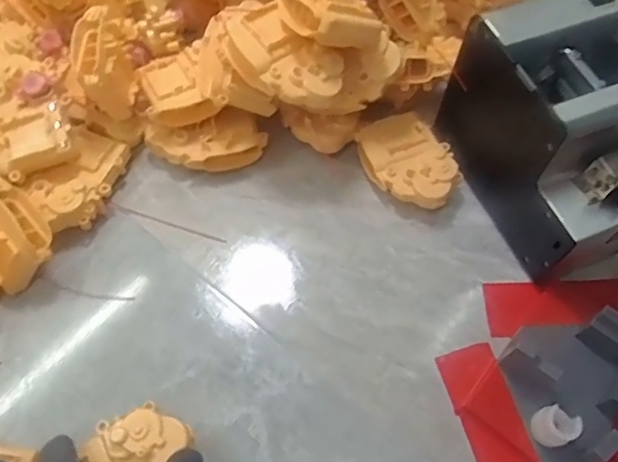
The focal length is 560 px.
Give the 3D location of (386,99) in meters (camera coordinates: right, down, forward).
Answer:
(0.076, -0.130, 0.543)

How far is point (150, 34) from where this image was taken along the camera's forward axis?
494 millimetres

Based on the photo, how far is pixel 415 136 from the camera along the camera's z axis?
504 millimetres

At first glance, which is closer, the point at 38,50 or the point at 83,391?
the point at 83,391

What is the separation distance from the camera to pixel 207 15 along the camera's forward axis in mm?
521

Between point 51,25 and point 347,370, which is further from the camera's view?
point 51,25

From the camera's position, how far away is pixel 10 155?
456 mm

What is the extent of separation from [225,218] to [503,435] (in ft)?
0.929

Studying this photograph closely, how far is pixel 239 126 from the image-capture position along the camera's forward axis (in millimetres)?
501

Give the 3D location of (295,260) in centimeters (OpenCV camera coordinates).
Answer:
(-1.1, 2.4, 47.5)

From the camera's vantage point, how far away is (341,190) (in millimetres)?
510

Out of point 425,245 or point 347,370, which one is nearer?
point 347,370

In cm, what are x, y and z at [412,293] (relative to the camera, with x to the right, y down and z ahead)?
(8.7, 5.2, 46.6)

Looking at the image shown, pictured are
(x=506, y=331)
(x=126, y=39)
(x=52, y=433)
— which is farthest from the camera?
(x=126, y=39)

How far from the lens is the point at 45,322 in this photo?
1.467 feet

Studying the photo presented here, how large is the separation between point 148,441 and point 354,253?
0.218m

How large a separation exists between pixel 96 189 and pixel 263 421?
0.767 ft

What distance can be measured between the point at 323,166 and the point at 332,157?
0.013 meters

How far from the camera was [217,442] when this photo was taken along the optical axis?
40.3cm

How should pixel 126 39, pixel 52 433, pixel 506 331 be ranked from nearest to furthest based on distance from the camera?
pixel 52 433 < pixel 506 331 < pixel 126 39

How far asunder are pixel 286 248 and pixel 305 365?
3.96 inches

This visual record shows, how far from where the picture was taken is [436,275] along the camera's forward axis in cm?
47.2

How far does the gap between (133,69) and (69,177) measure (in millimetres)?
108
